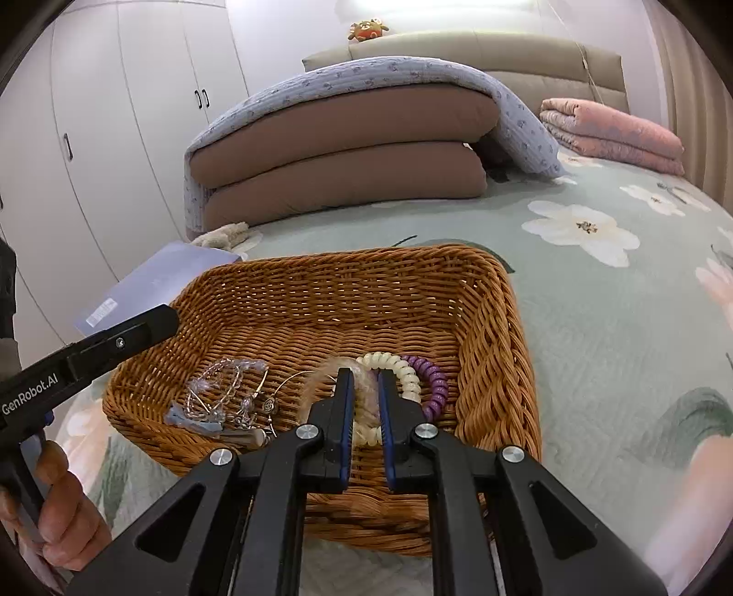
> What's the range from the camera to the surface at (362, 405), in inches?
4.6
> Tell me the distance from the viewpoint to the surface at (262, 104). [inches]
15.7
> Tell me whether the surface at (230, 207) is closer to the camera than the surface at (138, 222).
yes
> Estimate the camera's range to the surface at (464, 120). [inches]
15.0
